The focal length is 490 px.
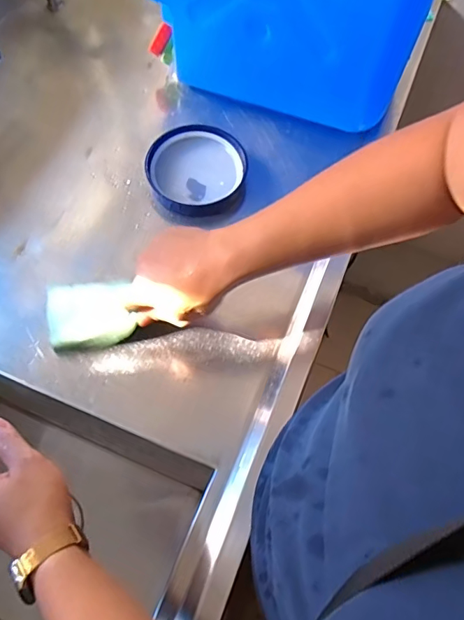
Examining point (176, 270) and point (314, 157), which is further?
point (314, 157)

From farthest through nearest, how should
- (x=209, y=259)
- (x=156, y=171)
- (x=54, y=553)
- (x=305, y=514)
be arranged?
(x=156, y=171)
(x=209, y=259)
(x=54, y=553)
(x=305, y=514)

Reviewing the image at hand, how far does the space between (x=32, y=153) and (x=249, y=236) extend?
1.550 ft

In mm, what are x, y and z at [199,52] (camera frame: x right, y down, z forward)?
(-41, -314, 592)

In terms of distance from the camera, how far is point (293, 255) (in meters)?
0.404

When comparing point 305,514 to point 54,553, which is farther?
point 54,553

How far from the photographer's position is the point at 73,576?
0.338 metres

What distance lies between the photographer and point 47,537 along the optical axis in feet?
1.174

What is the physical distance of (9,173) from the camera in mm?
707

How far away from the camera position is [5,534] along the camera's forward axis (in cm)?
36.7

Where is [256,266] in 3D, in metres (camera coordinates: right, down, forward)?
(0.019, -0.037, 0.407)

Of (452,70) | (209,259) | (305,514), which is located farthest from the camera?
(452,70)

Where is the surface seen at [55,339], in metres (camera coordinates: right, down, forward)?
(-0.182, 0.030, 0.495)

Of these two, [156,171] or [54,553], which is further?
[156,171]

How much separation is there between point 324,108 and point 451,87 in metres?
0.369

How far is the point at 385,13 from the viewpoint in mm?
493

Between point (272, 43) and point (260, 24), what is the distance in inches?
1.00

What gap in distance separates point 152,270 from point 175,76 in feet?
1.233

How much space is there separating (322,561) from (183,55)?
0.580 metres

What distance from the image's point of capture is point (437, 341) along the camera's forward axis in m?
0.228

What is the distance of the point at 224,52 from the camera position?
0.575 m

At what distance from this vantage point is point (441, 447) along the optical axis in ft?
0.708
